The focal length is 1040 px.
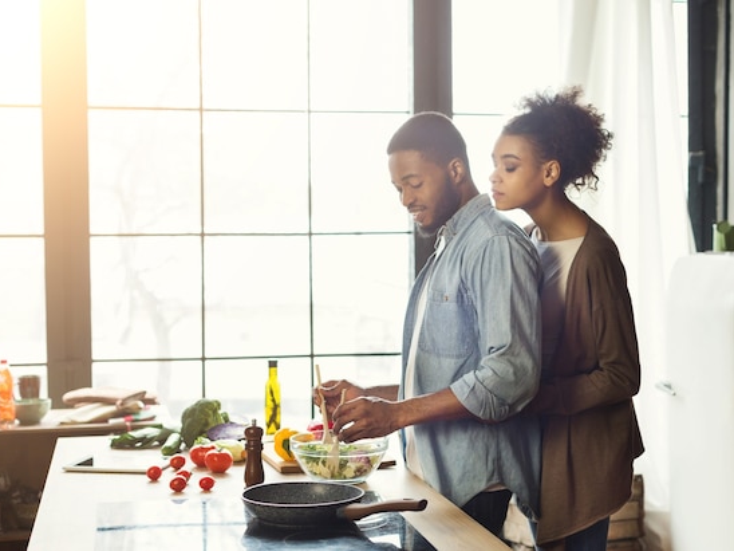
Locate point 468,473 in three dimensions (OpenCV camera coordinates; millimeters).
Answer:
(225, 441, 2317)

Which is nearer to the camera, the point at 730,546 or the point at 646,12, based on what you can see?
the point at 730,546

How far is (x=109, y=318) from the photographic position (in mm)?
3908

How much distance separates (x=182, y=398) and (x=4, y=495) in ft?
2.55

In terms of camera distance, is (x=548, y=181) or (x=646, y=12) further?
(x=646, y=12)

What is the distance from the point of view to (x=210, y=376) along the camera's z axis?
3988mm

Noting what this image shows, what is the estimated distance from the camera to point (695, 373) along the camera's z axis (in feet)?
11.3

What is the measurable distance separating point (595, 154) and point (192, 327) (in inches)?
74.1

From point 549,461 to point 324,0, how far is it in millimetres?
2224

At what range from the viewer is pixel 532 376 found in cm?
221

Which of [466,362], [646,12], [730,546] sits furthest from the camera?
[646,12]

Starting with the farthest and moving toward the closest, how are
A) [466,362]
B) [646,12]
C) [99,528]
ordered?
[646,12], [466,362], [99,528]

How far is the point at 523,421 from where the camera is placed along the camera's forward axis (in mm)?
2458

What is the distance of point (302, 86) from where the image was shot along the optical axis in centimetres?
401

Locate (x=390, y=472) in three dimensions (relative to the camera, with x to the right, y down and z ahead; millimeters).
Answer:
(54, 452, 2398)

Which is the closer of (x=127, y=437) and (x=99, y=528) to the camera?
(x=99, y=528)

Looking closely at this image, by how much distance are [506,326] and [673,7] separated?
2318mm

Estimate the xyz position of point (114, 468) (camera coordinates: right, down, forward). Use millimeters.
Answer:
(-581, 444, 2412)

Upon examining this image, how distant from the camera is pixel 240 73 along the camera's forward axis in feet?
13.0

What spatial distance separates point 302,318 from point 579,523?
1.78 meters

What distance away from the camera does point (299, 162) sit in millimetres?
4003

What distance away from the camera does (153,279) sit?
3.94 meters

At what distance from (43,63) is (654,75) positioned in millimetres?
2272
